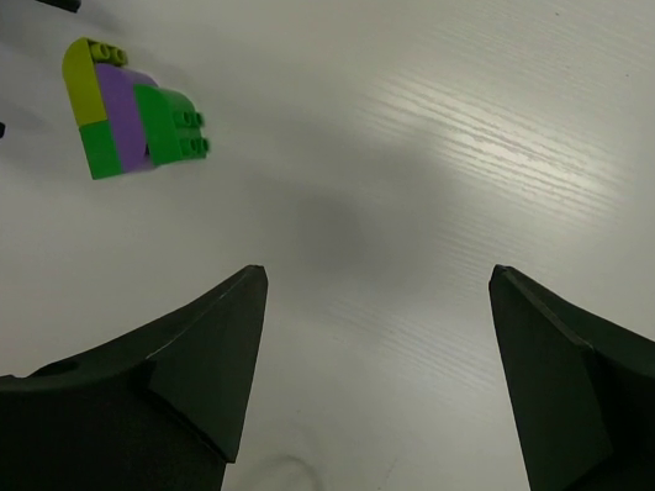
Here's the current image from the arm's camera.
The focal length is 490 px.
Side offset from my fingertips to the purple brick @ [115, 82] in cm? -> For the purple brick @ [115, 82]: 14.9 centimetres left.
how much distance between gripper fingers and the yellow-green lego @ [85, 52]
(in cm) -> Estimated at 23.3 centimetres.
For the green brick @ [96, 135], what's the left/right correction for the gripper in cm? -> Approximately 16.2 centimetres left.
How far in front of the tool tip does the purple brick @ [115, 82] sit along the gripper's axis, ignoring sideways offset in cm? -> About 15.2 centimetres, forward only.
